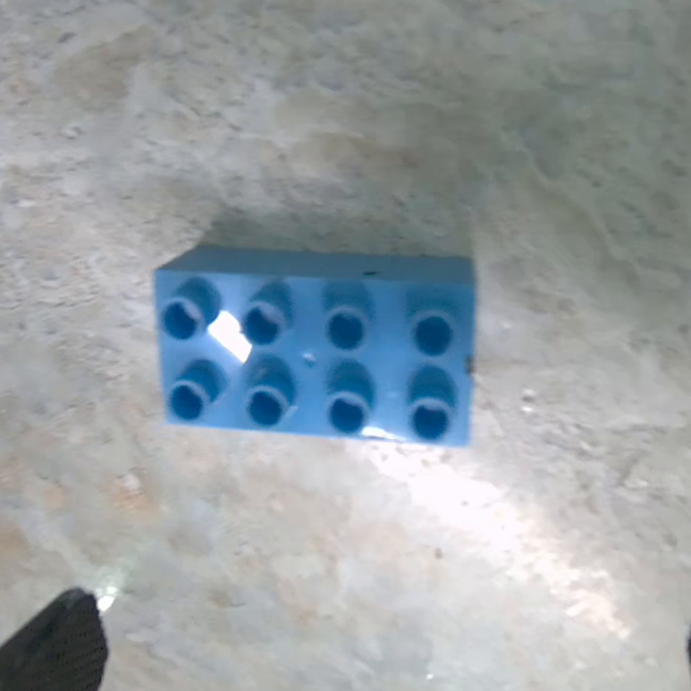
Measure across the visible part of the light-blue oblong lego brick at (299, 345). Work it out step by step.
Real size ≈ 6.2 cm
Edge pixels: (158, 340), (473, 352)
Size in pixels = sqrt((473 - 158)^2 + (352 - 340)^2) = 315 px
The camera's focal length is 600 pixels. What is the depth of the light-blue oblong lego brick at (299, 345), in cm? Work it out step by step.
Distance = focal length * real size / size in pixels = 600 * 6.2 / 315 = 11.8 cm
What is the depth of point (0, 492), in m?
0.16
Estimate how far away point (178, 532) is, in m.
0.16
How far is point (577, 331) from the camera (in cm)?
13.3
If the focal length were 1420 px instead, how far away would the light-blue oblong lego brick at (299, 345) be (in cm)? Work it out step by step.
Distance = focal length * real size / size in pixels = 1420 * 6.2 / 315 = 27.9 cm
